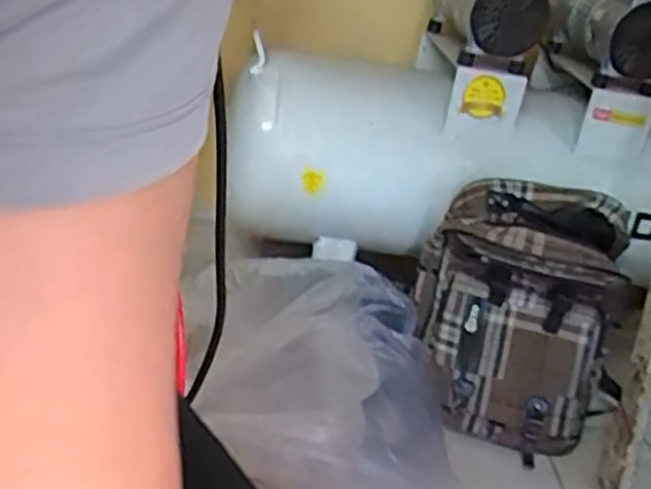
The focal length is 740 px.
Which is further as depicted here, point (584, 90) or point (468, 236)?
point (584, 90)

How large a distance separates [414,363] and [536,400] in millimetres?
207

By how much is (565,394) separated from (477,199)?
0.323 metres

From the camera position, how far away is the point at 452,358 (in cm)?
114.3

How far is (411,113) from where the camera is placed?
1.203 m

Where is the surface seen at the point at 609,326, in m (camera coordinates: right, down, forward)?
(0.438, 0.127, 1.144)

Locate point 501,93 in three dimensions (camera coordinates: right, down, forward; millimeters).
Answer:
(264, -227, 1115)

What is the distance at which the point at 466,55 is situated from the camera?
1.083m

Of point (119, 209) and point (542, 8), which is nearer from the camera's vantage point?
point (119, 209)

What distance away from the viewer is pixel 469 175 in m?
1.188

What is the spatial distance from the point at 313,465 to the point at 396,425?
0.842 feet

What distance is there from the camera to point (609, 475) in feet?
3.562

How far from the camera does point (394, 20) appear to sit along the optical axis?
1.307 m

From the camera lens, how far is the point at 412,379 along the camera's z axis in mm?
1055

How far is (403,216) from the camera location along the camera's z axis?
1.236 metres

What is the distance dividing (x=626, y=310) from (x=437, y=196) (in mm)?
338

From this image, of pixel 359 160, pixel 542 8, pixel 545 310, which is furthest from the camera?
pixel 359 160

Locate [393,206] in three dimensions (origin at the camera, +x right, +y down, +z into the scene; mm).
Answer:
(114, -64, 1236)

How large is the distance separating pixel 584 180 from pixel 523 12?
0.288m

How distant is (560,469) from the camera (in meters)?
1.123

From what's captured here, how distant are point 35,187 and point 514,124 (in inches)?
41.28

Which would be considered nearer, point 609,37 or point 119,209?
point 119,209

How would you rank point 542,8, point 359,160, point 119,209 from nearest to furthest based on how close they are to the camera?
point 119,209, point 542,8, point 359,160
